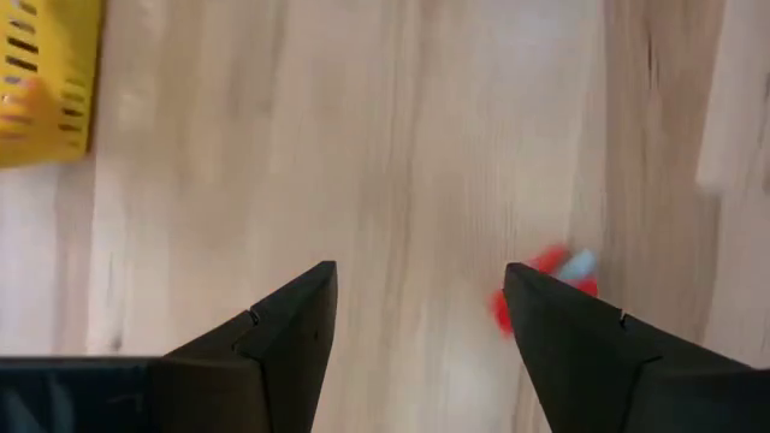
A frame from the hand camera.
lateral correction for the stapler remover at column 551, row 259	Right
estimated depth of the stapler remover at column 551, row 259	162 mm
